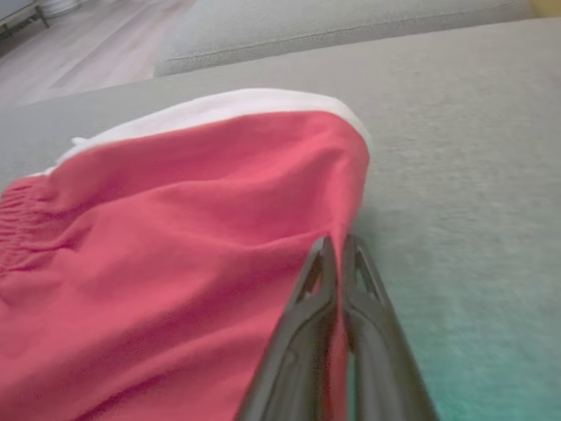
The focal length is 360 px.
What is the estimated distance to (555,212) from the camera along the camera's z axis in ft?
0.430

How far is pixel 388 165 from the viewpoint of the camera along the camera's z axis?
173 millimetres

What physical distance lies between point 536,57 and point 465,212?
0.535 ft

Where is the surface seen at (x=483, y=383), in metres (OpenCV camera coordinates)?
(0.061, 0.052, 0.100)

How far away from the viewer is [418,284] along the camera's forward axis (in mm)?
126

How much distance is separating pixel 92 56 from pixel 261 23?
1.689 m

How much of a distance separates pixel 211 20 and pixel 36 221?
0.494 metres

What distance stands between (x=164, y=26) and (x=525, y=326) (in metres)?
2.230

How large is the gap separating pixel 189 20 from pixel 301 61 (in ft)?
1.180

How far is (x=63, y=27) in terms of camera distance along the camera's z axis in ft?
8.325

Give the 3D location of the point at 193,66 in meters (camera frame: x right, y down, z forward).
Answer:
(-0.117, -0.197, 0.521)

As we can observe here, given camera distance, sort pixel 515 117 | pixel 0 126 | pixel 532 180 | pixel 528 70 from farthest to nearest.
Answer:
1. pixel 0 126
2. pixel 528 70
3. pixel 515 117
4. pixel 532 180

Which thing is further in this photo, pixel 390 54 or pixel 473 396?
pixel 390 54

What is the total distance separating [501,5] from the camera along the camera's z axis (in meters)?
0.428

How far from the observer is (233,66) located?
1.099ft

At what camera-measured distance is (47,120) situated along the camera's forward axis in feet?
1.073

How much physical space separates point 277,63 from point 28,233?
0.770ft

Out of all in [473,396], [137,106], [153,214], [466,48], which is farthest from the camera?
[137,106]

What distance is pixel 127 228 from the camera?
0.124m

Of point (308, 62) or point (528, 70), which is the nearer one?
point (528, 70)

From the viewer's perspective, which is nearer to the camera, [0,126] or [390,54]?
[390,54]

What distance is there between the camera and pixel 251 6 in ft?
1.773

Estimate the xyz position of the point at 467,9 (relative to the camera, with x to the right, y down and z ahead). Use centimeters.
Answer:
(23.4, -25.4, 42.9)
